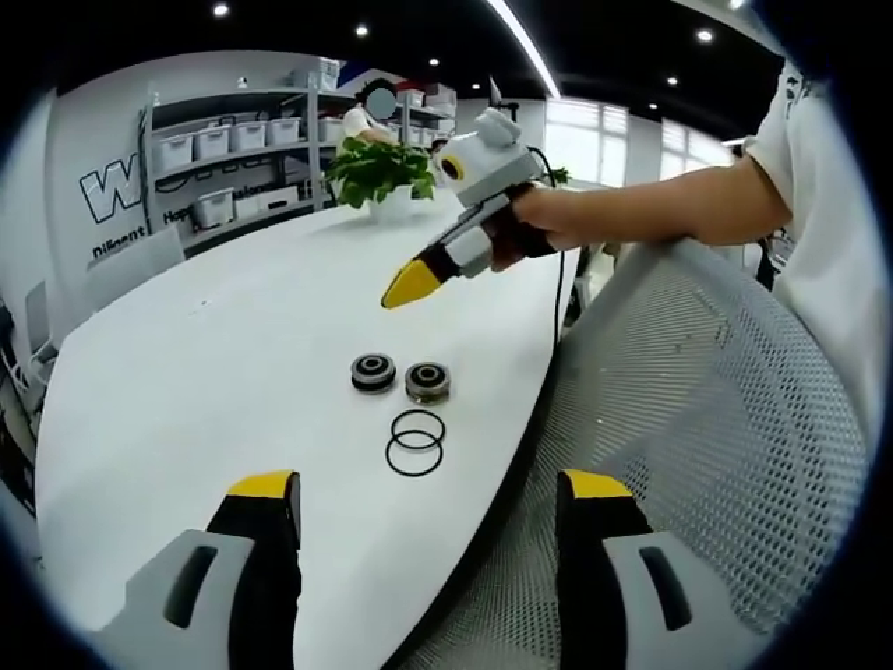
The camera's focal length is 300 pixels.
How much jaw opening does the wheels at (374, 371) require? Roughly is fine.
Answer:
41mm
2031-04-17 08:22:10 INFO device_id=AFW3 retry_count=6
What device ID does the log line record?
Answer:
AFW3
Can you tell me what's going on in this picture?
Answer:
A person holds a handheld gripper with yellow tips over a white table where two round metallic parts and two thin black rings lie, with a leafy plant and storage shelves behind.
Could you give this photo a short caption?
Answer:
Gripper over rings on a white table
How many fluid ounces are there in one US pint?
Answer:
There are 16 US fluid ounces in one US pint.
Find the depth of the wheels at (374, 371). Roughly is fine.
Answer:
About 270mm.
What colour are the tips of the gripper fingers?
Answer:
Yellow
